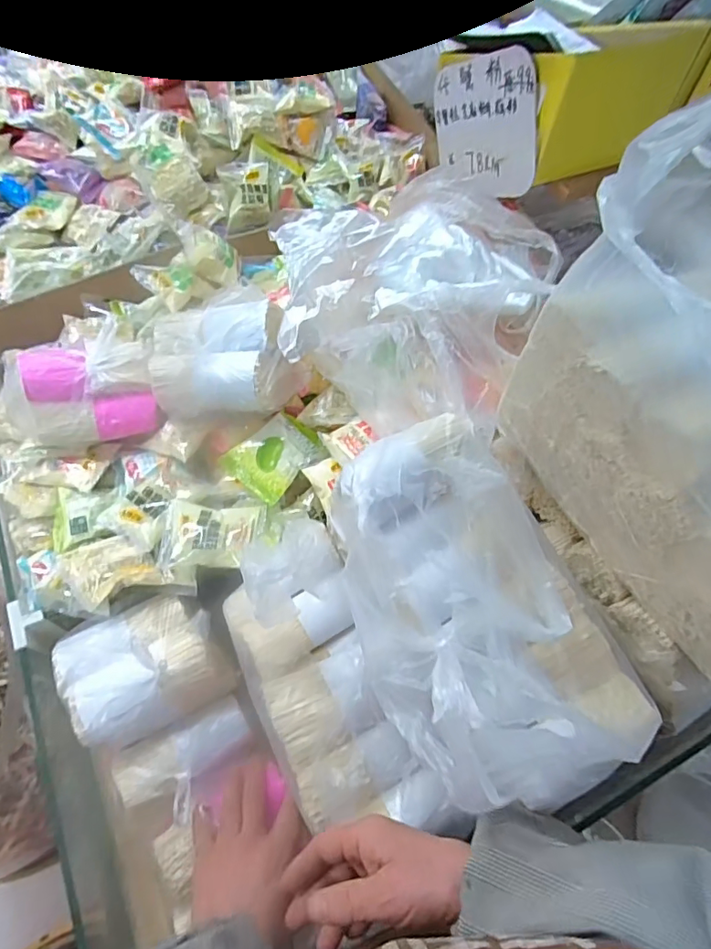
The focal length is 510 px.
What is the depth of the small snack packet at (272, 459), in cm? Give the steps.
Edges: (303, 426), (243, 487)
Physical size: about 9.8 cm
Size in the image = sqrt((303 - 243)^2 + (487 - 426)^2) = 86 px
Depth = focal length * physical size / size in the image = 510 * 9.8 / 86 = 58.1 cm
